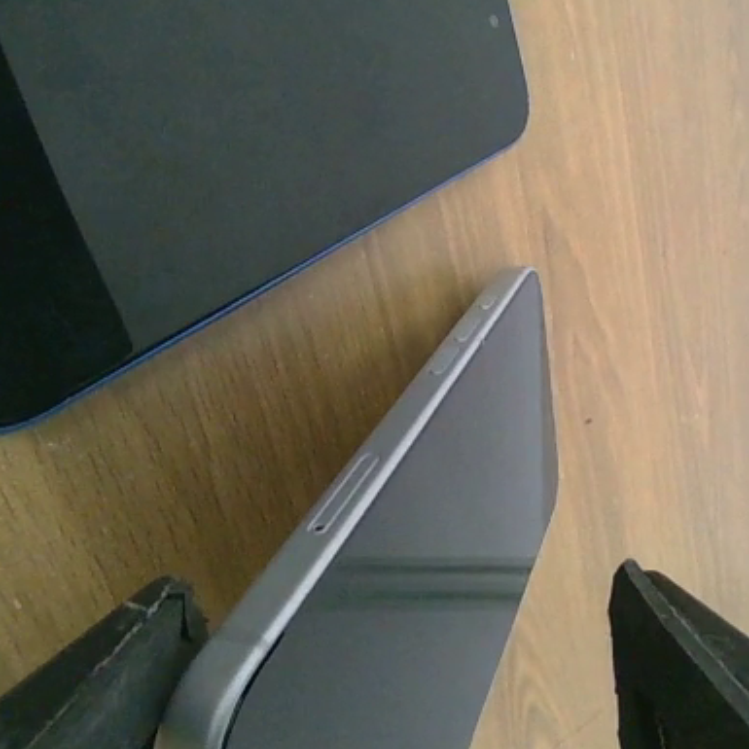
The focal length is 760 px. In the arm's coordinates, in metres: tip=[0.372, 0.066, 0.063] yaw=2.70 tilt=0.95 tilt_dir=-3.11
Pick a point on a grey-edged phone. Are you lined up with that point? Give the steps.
Grey-edged phone: at (425, 567)
Spot straight below the gripper: (356, 599)
Gap right in the picture: about 0.027 m
Gap up in the picture: about -0.005 m (measured in the arm's xy plane; from this camera angle, the point appears above the landing spot)
Picture right, in the arm's axes = (cos(yaw), sin(yaw)) = (cos(2.70), sin(2.70)) = (-0.904, 0.427)
Picture up, in the arm's axes = (-sin(yaw), cos(yaw)) = (-0.427, -0.904)
Move = gap right * picture right + gap up * picture up = 0.027 * (-0.904, 0.427) + (-0.005) * (-0.427, -0.904) = (-0.022, 0.016) m
New position = tip + move = (0.372, 0.066) + (-0.022, 0.016) = (0.350, 0.082) m
Length of the move = sqrt((-0.022)^2 + 0.016^2) = 0.027 m
Lined up (within 0.02 m)? 0.027 >= 0.02, so no
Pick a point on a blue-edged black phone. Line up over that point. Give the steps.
Blue-edged black phone: at (168, 121)
Spot straight below the gripper: (356, 599)
Gap right in the picture: about -0.004 m
Gap up in the picture: about 0.067 m
Picture right, in the arm's axes = (cos(yaw), sin(yaw)) = (cos(2.70), sin(2.70)) = (-0.904, 0.427)
Picture up, in the arm's axes = (-sin(yaw), cos(yaw)) = (-0.427, -0.904)
Move = gap right * picture right + gap up * picture up = -0.004 * (-0.904, 0.427) + 0.067 * (-0.427, -0.904) = (-0.025, -0.062) m
New position = tip + move = (0.372, 0.066) + (-0.025, -0.062) = (0.347, 0.004) m
Length of the move = sqrt((-0.025)^2 + (-0.062)^2) = 0.067 m
Lined up before the move (within 0.02 m)? 0.067 >= 0.02, so no
